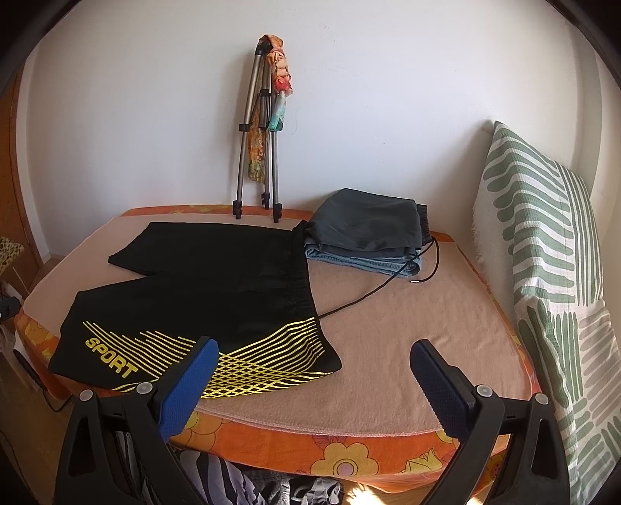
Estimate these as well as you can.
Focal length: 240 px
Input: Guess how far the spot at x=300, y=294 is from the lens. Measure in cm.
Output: Roughly 37.3 cm.
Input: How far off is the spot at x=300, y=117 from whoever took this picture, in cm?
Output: The spot at x=300, y=117 sits about 54.9 cm away.
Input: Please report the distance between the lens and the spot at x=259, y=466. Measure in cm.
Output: 17.6 cm from the camera.
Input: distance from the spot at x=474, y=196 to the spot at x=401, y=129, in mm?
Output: The distance is about 320 mm.
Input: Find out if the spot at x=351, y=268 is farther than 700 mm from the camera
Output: no
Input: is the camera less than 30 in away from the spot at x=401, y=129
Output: yes
